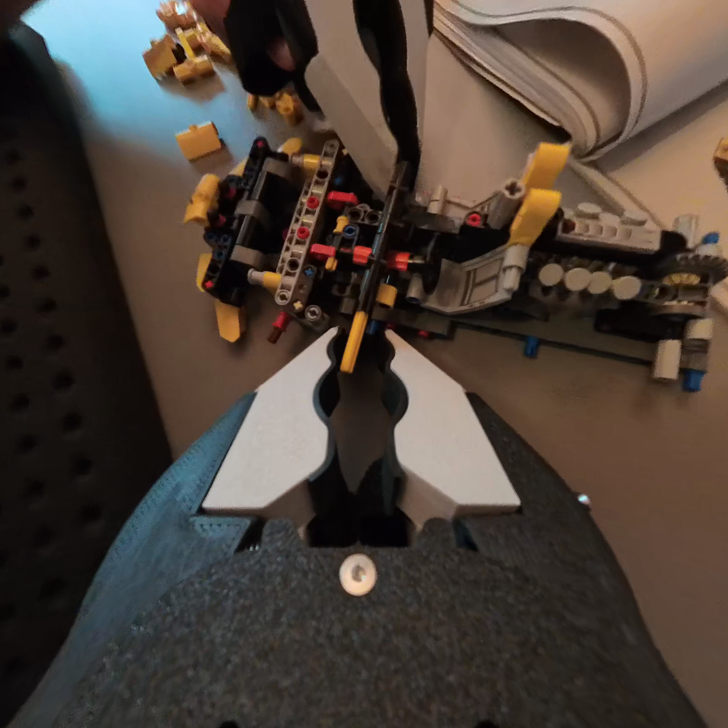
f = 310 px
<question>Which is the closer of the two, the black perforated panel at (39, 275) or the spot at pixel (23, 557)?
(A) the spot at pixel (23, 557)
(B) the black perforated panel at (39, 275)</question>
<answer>A</answer>
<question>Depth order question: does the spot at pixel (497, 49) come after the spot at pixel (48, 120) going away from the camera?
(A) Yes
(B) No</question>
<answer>B</answer>
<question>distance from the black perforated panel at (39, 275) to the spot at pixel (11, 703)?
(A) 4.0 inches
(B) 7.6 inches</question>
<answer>B</answer>
